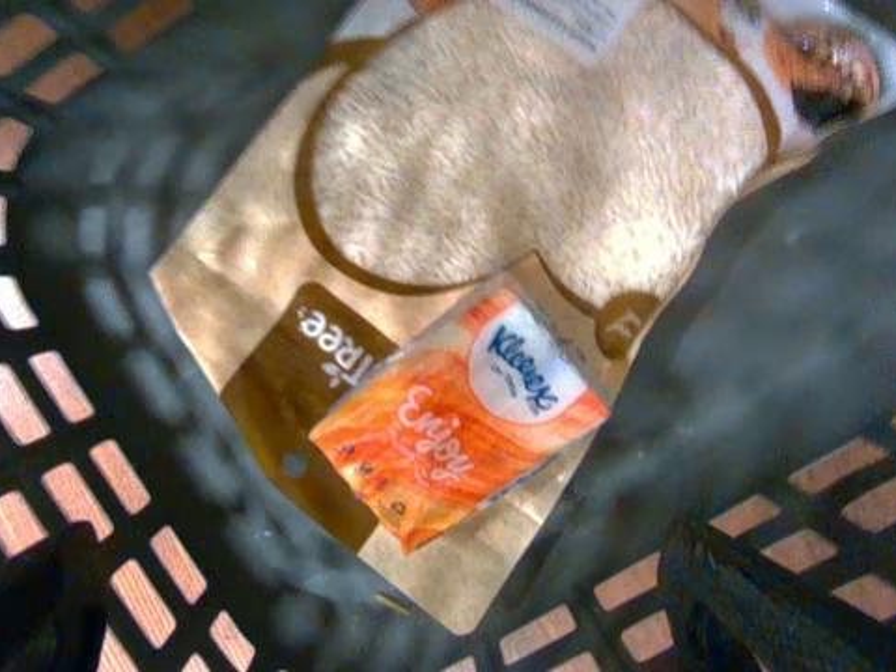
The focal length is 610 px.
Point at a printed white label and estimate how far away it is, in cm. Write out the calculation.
Location: (523, 376)
Endpoints: (485, 327), (552, 417)
Size in pixels = √((552 − 485)² + (417 − 327)²) = 112 px
Actual size ≈ 3.1 cm
Distance from the camera = focal length × actual size / size in pixels = 610 × 3.1 / 112 = 16.9 cm
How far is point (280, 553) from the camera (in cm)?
22.4
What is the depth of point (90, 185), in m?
0.21
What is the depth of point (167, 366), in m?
0.22
